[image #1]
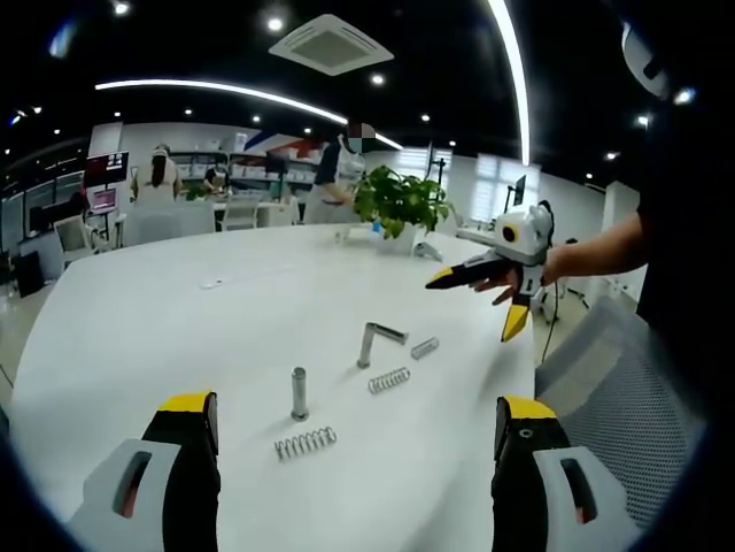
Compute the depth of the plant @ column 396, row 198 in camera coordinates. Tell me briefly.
Around 0.84 m.

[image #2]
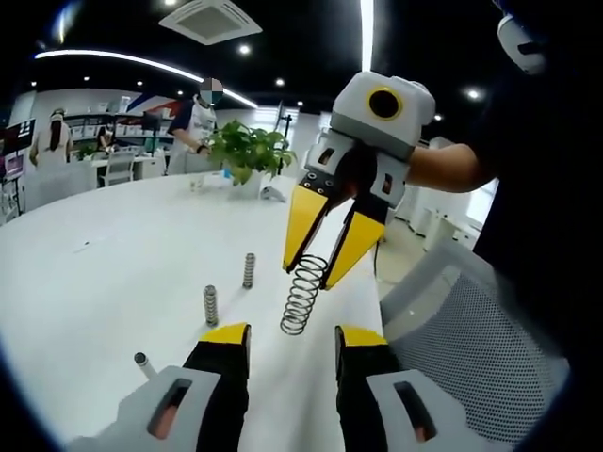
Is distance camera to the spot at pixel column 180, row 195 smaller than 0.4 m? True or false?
false

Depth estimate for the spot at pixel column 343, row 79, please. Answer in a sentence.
It's about 2.97 m away.

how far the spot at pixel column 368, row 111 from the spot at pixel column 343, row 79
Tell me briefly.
Best guess: 4.15 m.

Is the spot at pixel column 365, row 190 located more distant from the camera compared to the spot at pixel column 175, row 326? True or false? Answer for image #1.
true

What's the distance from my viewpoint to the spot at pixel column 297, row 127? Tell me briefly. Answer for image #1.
4.38 m from the camera.

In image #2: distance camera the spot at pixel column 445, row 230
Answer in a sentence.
That's 2.72 m.

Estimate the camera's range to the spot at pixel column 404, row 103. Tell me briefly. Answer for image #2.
Roughly 0.11 m from the viewpoint.

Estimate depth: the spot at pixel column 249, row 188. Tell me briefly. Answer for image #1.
Approximately 4.18 m.

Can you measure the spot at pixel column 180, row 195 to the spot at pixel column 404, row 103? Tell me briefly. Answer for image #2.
Estimated: 0.82 m.

